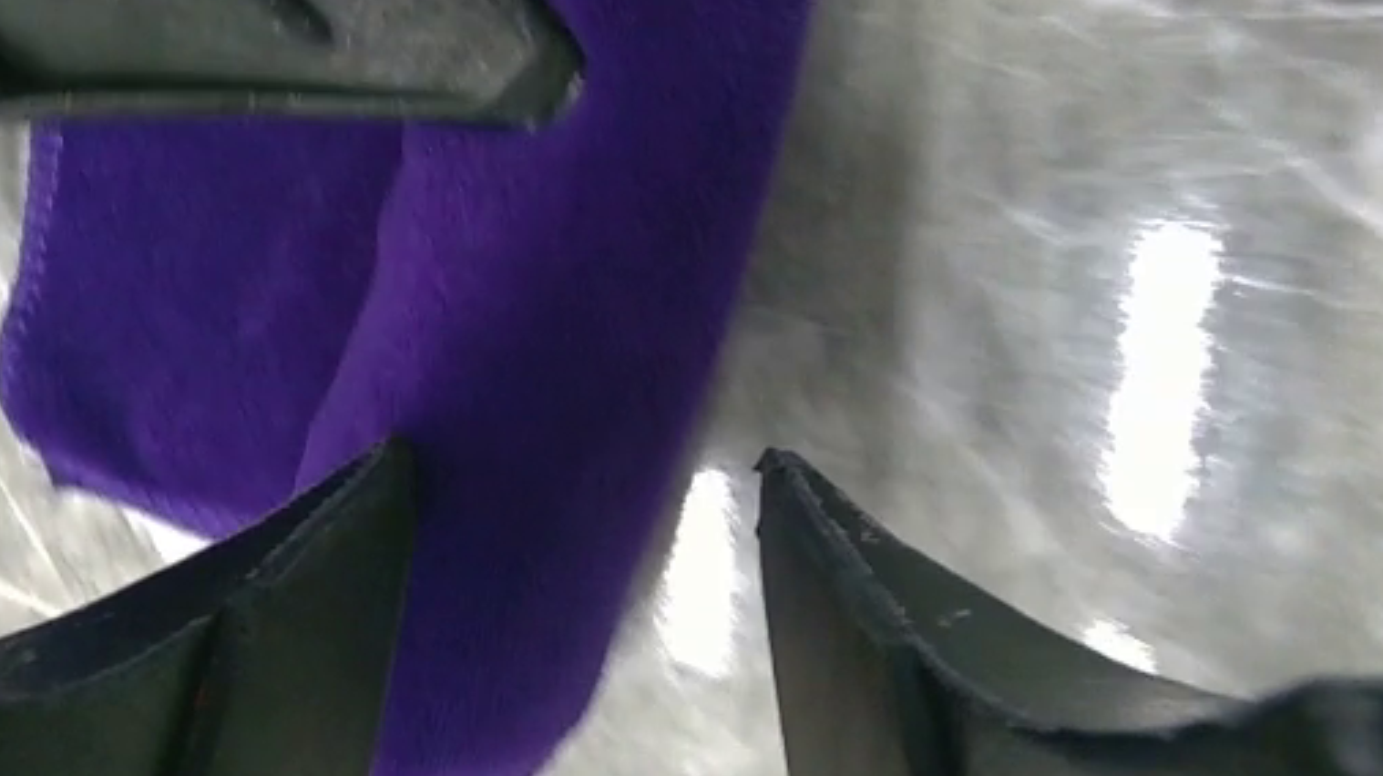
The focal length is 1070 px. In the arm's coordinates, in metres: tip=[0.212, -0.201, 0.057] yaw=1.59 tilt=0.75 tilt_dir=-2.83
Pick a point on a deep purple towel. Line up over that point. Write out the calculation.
Deep purple towel: pixel (258, 299)
Going straight down, the gripper lands at: (602, 451)
Offset right in the picture ≈ -0.079 m
Offset up in the picture ≈ 0.016 m
Picture right, in the arm's axes = (cos(yaw), sin(yaw)) = (cos(1.59), sin(1.59)) = (-0.019, 1.000)
Picture up, in the arm's axes = (-sin(yaw), cos(yaw)) = (-1.000, -0.019)
Move = offset right · picture right + offset up · picture up = -0.079 · (-0.019, 1.000) + 0.016 · (-1.000, -0.019) = (-0.014, -0.079) m
New position = tip + move = (0.212, -0.201) + (-0.014, -0.079) = (0.198, -0.280) m
Length of the move = √((-0.014)² + (-0.079)²) = 0.080 m
Lined up to begin with (within 0.02 m)? 0.080 ≥ 0.02, so no
